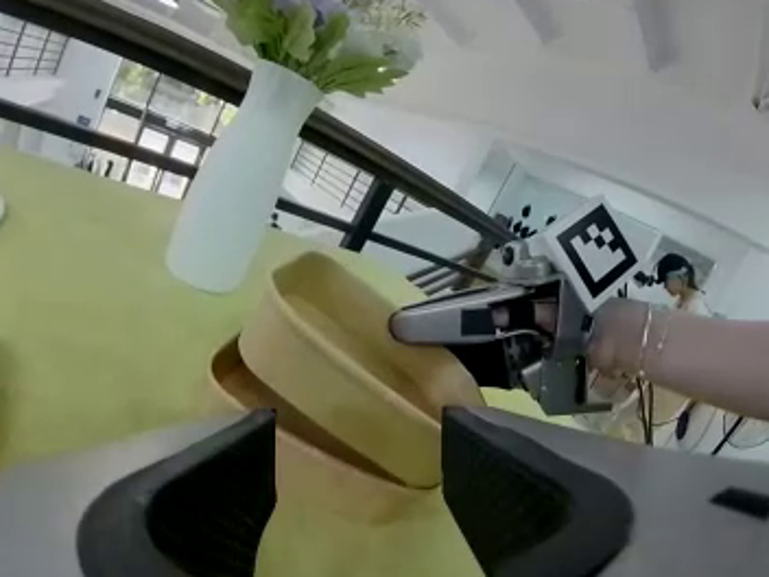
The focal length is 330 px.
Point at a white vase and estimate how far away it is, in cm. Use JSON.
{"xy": [228, 204], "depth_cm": 30.8}
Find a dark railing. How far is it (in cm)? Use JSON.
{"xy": [389, 173], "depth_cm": 86.5}
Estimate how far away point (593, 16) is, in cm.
256.5
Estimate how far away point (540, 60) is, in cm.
371.6
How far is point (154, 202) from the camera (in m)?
0.450
